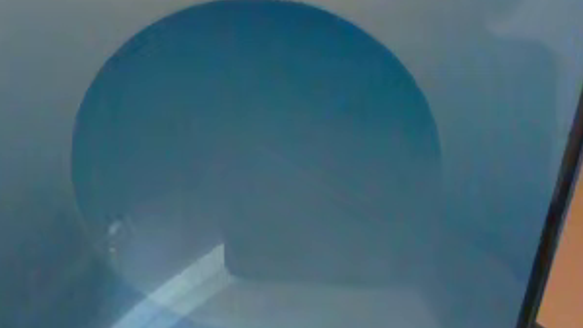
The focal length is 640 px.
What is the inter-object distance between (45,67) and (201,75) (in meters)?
0.02

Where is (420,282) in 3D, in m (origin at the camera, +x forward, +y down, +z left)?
(0.084, 0.015, -0.017)

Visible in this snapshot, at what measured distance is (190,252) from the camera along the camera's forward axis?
82 millimetres

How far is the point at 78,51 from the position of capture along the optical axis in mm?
69

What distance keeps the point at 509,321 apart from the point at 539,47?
0.04m

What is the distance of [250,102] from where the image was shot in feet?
0.24

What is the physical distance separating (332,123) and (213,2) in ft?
0.06

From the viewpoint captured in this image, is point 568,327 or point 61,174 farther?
point 568,327

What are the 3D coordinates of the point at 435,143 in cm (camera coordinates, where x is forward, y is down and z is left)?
(7.5, -0.2, -1.7)

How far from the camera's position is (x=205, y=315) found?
87 millimetres

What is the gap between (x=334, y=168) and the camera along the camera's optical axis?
7.6 centimetres

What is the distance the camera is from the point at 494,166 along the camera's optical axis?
76 millimetres

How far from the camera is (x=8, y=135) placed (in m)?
0.07

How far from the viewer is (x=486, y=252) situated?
0.08 meters

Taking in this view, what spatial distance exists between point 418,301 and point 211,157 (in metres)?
0.03

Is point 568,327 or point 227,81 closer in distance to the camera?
point 227,81

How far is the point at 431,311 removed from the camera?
8.6 cm

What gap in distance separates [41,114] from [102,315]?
30 mm

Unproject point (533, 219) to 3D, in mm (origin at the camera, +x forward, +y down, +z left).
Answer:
(80, 7, -30)

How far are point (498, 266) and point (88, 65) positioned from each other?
0.185ft
